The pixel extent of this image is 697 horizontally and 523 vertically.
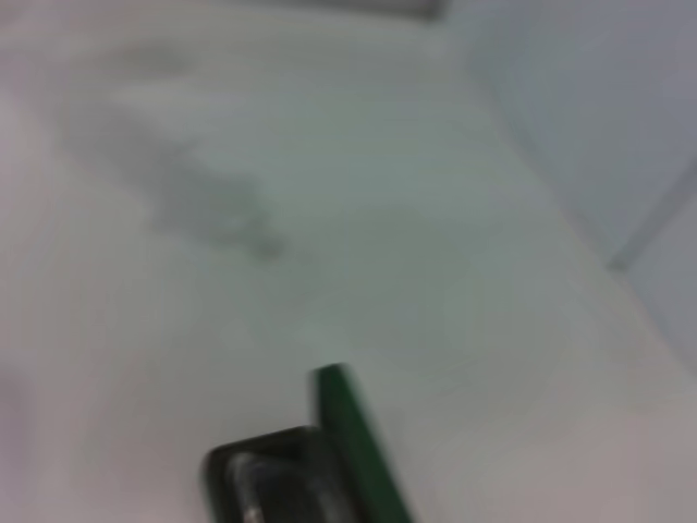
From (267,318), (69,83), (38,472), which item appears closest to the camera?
(38,472)

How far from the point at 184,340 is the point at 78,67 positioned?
30.1cm

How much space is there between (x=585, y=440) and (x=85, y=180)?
0.404 meters

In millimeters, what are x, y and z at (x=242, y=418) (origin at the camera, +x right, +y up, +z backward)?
(-68, -93, -395)

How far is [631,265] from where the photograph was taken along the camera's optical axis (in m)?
0.554

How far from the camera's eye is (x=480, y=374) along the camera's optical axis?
0.475m

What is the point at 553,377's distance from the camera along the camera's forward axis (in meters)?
0.494

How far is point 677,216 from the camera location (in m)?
0.506

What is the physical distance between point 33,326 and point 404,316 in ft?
0.812

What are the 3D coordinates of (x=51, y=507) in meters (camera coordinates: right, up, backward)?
(-0.152, -0.122, -0.332)

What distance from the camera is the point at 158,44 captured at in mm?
639

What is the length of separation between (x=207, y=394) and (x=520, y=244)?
32.2cm

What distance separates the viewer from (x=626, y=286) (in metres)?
0.564

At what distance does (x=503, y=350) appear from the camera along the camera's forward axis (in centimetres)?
49.8

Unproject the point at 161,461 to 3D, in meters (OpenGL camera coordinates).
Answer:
(-0.106, -0.109, -0.363)

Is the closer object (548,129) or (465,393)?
(465,393)

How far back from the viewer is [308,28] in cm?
74.9

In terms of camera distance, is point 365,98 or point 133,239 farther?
point 365,98

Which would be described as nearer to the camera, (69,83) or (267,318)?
(267,318)

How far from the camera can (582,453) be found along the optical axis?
453 millimetres

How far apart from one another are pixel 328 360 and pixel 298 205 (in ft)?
0.503

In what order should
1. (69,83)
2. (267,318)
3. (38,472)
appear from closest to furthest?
1. (38,472)
2. (267,318)
3. (69,83)

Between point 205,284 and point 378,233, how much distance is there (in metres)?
0.158
